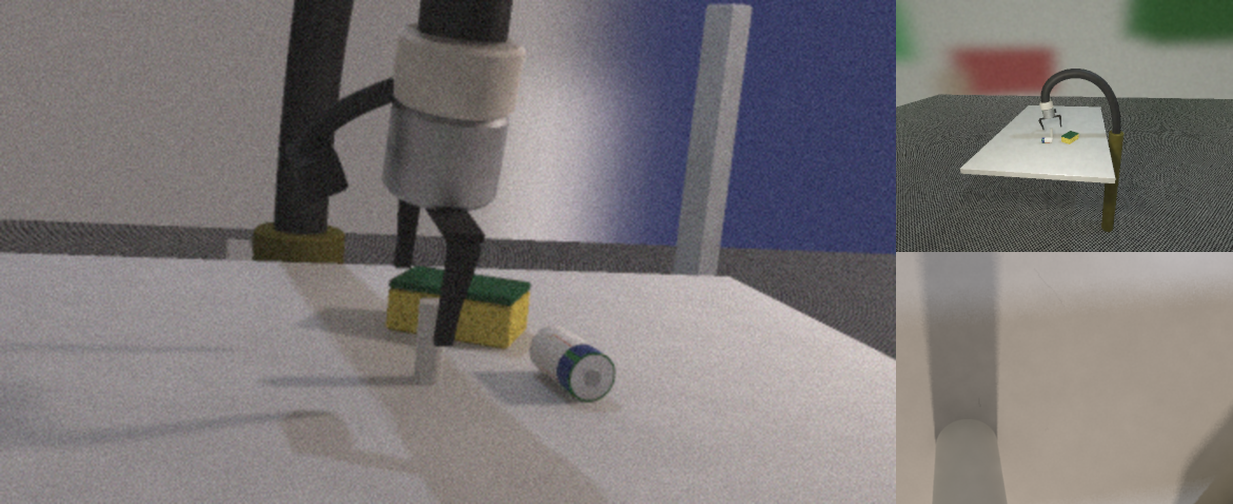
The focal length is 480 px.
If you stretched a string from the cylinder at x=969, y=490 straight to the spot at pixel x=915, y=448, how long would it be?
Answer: Approximately 3.8 cm.
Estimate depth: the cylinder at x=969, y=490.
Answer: Approximately 10.5 cm.
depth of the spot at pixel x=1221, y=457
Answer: Approximately 16.1 cm.
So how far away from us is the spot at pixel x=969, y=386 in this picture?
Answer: Approximately 13.2 cm.
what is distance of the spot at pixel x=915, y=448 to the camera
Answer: Approximately 13.6 cm.
